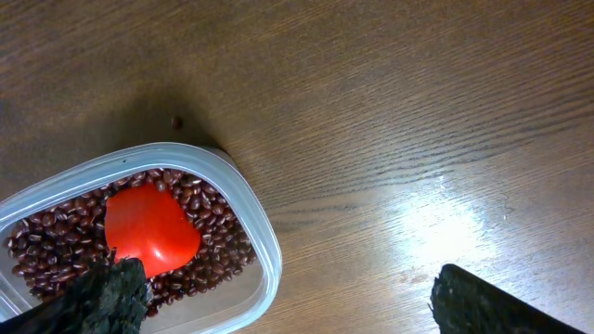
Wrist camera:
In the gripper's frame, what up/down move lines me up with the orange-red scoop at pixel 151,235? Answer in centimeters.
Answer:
down by 3.4 cm
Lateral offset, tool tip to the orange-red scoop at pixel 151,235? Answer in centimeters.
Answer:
left by 8.1 cm
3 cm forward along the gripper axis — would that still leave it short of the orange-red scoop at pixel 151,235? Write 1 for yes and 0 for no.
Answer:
1
